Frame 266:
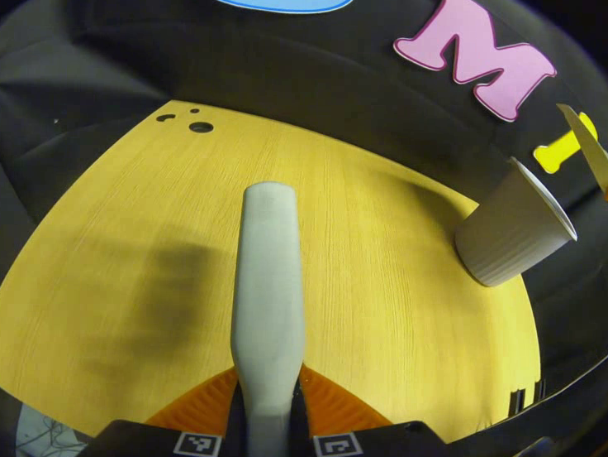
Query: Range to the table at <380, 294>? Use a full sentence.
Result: The z-distance from the camera to the table at <380, 294> is 37.6 centimeters.
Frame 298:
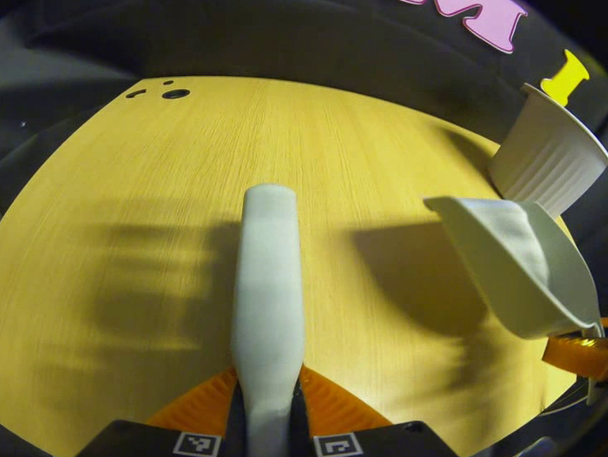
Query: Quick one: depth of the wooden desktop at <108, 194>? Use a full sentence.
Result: From the lens, the wooden desktop at <108, 194> is about 23.8 centimeters away.
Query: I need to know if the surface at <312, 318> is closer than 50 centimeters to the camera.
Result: yes
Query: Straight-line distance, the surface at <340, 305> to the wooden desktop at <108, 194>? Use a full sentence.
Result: From the surface at <340, 305> to the wooden desktop at <108, 194> it is 27.9 centimeters.
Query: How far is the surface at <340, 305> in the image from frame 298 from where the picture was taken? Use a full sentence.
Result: The camera is separated from the surface at <340, 305> in the image from frame 298 by 21.3 centimeters.
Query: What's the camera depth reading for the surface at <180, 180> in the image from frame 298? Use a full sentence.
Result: The surface at <180, 180> in the image from frame 298 appears at a camera distance of 26.7 centimeters.
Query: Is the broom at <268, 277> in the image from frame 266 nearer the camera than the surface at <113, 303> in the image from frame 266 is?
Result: yes
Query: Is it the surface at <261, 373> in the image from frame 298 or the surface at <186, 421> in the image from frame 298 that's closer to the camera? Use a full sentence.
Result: Comparing the surface at <261, 373> in the image from frame 298 with the surface at <186, 421> in the image from frame 298, the nearer to the camera is the surface at <186, 421> in the image from frame 298.
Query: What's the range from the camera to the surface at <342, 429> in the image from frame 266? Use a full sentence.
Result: Looking through the camera, the surface at <342, 429> in the image from frame 266 is about 7.1 centimeters away.
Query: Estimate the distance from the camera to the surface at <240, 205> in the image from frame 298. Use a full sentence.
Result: Seen from the camera, the surface at <240, 205> in the image from frame 298 lies at a depth of 25.7 centimeters.
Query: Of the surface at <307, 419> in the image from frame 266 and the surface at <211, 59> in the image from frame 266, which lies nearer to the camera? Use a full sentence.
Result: Of the surface at <307, 419> in the image from frame 266 and the surface at <211, 59> in the image from frame 266, the camera is closer to the surface at <307, 419> in the image from frame 266.
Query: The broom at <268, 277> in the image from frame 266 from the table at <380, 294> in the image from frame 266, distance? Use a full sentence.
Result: Between the broom at <268, 277> in the image from frame 266 and the table at <380, 294> in the image from frame 266, the distance is 29.8 centimeters.
